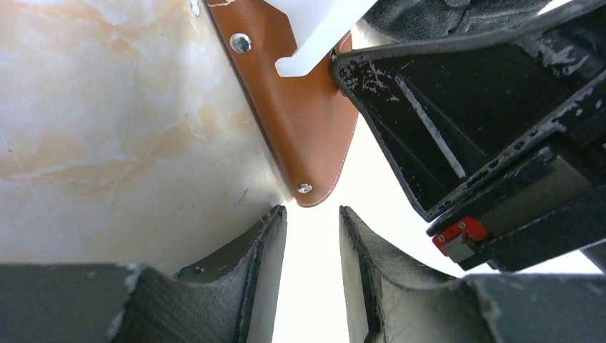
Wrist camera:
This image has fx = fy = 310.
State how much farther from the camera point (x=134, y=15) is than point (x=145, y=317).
around 4.1 centimetres

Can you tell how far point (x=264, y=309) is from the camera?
around 9.6 centimetres

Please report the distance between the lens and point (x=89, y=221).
around 7.4 centimetres

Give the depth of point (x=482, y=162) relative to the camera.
around 9.7 centimetres

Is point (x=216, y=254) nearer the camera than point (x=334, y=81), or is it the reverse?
point (x=216, y=254)

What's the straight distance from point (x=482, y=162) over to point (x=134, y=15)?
around 10.6 centimetres

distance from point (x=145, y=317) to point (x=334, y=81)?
around 13.5 centimetres

